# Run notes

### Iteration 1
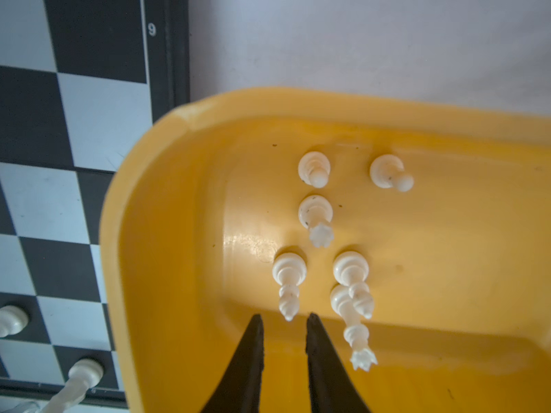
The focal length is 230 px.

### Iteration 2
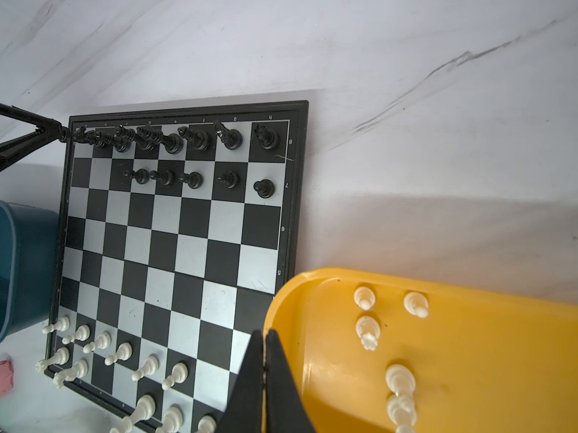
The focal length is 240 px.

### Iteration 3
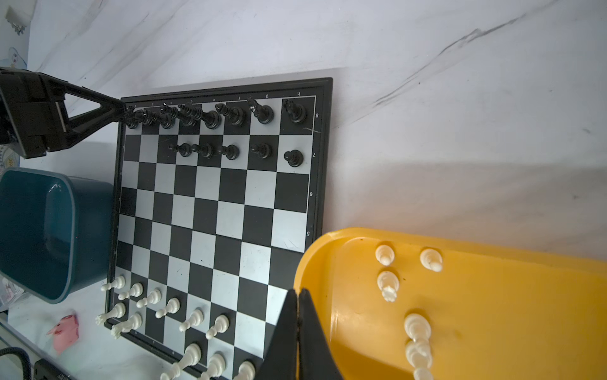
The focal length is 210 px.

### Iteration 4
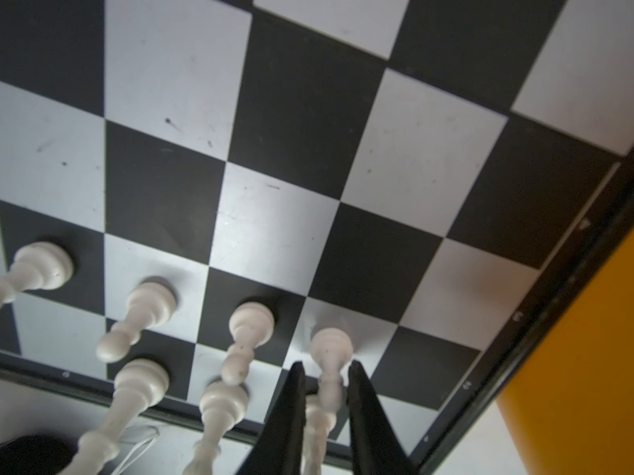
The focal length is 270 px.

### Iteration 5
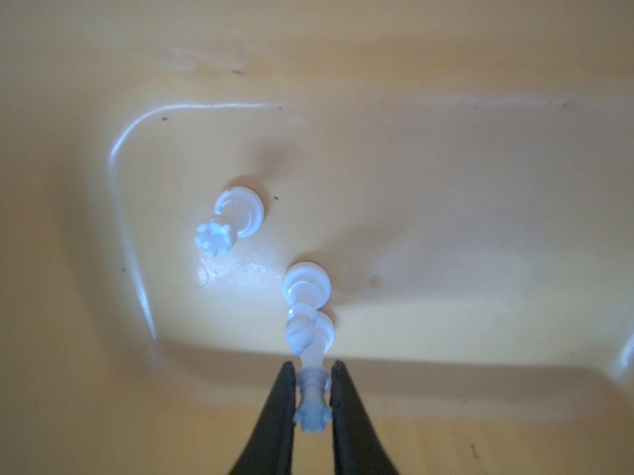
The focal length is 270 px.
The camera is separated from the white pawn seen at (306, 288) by 10.3 cm.
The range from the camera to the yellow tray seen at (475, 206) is 9.7 cm.
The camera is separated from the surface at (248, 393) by 14.0 cm.
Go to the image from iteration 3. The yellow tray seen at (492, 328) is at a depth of 16.5 cm.
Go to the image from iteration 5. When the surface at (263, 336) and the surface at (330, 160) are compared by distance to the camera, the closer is the surface at (330, 160).
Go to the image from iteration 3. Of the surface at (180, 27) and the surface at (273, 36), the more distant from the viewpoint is the surface at (180, 27).
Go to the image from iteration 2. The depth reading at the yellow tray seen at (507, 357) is 18.9 cm.
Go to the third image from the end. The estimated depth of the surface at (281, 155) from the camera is 21.6 cm.
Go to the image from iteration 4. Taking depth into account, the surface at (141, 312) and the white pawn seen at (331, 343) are 6.5 cm apart.
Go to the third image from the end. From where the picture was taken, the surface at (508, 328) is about 16.1 cm away.
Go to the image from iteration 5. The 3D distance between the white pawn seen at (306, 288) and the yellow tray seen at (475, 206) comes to 6.8 cm.
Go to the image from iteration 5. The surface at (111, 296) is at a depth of 11.0 cm.
